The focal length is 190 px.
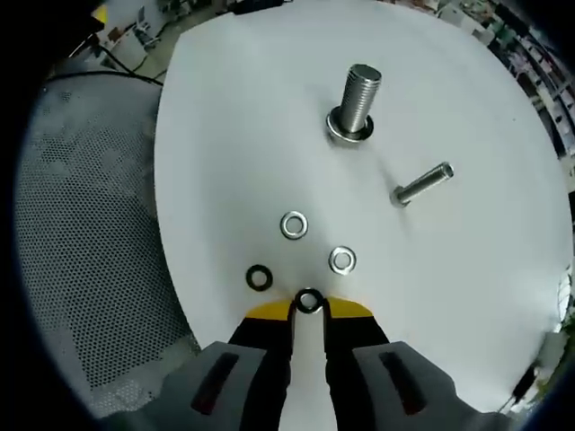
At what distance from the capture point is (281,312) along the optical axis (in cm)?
8.7

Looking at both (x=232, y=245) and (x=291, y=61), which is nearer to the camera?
(x=232, y=245)

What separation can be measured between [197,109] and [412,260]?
0.245 metres

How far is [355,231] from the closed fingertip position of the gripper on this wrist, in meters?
0.051

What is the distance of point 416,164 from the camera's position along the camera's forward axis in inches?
5.44

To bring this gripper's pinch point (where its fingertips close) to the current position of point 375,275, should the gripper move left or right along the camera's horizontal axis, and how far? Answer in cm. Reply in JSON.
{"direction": "right", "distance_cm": 4.1}

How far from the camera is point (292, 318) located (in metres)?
0.092

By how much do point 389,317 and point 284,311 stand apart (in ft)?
0.280

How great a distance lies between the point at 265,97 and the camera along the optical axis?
153 millimetres

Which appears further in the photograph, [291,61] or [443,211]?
[291,61]

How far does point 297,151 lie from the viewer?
0.463 feet

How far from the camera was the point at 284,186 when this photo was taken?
0.136 m

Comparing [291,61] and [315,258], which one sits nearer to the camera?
[315,258]

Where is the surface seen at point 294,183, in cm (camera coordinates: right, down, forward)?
(-0.6, -2.3, 13.6)

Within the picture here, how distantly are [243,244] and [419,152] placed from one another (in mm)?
165

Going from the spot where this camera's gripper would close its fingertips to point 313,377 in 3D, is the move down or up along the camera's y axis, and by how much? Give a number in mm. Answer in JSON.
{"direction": "down", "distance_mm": 74}

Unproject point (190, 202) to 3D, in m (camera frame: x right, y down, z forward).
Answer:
(-0.091, -0.011, 0.136)

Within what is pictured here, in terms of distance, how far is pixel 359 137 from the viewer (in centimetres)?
12.3

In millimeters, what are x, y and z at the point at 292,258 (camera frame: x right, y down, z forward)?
(-7, 29, 128)

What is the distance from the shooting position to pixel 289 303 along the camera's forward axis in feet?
0.319

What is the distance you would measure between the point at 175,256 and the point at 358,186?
156 millimetres

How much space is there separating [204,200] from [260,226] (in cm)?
5.2

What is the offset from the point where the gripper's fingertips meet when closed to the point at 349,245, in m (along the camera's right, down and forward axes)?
(0.022, -0.035, 0.001)

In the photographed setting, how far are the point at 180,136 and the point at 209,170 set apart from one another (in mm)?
62

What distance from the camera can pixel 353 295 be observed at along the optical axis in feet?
0.401
